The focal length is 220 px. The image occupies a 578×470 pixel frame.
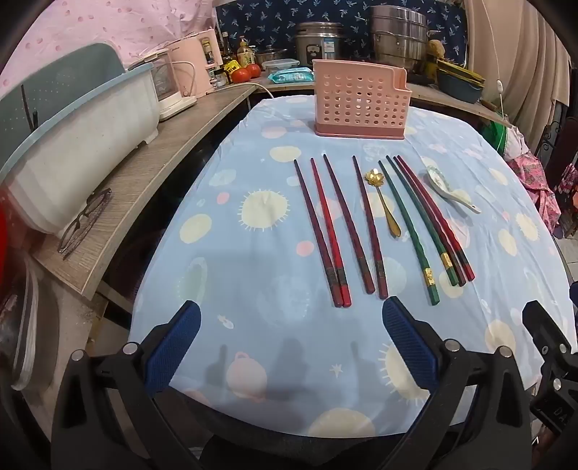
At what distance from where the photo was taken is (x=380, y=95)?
0.318m

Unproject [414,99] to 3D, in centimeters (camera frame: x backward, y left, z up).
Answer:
(-59.3, -44.6, 47.9)

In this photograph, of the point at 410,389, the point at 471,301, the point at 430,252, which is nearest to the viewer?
the point at 410,389

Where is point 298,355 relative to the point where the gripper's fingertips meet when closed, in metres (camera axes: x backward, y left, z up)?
(-0.035, -0.008, -0.067)

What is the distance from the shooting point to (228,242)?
250 millimetres

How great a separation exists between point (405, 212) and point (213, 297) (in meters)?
0.242

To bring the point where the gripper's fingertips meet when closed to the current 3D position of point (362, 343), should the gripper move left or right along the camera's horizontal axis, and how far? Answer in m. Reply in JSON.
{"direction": "right", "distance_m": 0.063}

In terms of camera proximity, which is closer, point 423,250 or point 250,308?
point 250,308

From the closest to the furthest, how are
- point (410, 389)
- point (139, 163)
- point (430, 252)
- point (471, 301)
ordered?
point (410, 389)
point (471, 301)
point (430, 252)
point (139, 163)

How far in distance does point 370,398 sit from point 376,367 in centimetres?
2.8

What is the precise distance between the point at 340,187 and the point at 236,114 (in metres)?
0.466

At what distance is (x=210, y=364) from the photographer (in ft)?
0.530

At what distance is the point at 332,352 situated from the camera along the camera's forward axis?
0.543ft

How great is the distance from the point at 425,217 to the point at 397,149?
0.172 metres

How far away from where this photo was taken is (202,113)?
46.4 cm

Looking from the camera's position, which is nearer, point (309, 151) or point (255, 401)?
point (255, 401)

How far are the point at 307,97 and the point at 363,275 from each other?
1.899 feet

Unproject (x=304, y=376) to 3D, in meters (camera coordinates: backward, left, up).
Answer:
(-0.153, -0.012, -0.114)

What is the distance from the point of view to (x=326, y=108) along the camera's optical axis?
0.349 meters

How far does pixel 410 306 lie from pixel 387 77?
360mm

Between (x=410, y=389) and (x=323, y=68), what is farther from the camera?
(x=323, y=68)

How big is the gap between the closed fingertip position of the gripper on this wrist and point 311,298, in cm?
7.7

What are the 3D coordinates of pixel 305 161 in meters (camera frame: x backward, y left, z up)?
(-0.340, -0.024, 0.116)

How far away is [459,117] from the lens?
615 mm

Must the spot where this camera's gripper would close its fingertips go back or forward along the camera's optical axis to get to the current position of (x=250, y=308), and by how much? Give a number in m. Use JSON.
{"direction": "forward", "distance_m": 0.068}

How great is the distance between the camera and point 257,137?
40.5 centimetres

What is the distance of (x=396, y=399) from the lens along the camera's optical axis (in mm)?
127
